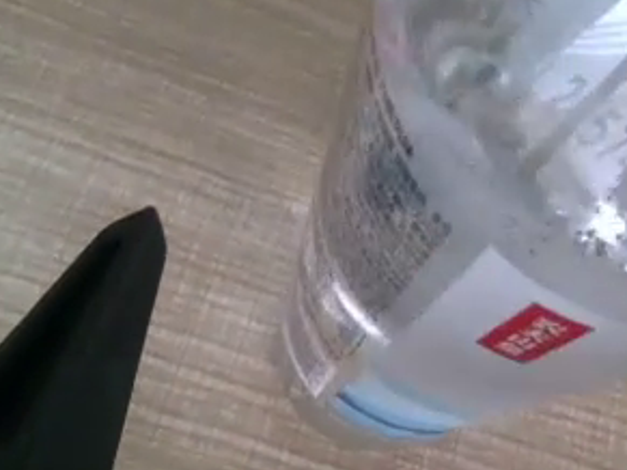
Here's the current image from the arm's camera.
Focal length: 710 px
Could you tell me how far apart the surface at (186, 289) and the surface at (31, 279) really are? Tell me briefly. The distance separating the surface at (186, 289) and the surface at (31, 279) is roughly 4.2 cm.
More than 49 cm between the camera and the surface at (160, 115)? no
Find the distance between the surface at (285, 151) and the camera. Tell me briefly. The distance between the lens and the surface at (285, 151) is 22.5 cm.
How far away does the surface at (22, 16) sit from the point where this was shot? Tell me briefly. Seen from the camera, the surface at (22, 16) lies at a depth of 23.1 cm.
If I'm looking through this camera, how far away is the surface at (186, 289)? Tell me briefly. The camera sees the surface at (186, 289) at a depth of 20.8 cm.
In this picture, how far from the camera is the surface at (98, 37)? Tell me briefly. The distance from the camera to the surface at (98, 37) is 23.1 cm.
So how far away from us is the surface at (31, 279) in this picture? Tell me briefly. The estimated depth of the surface at (31, 279) from the camera is 20.3 cm.
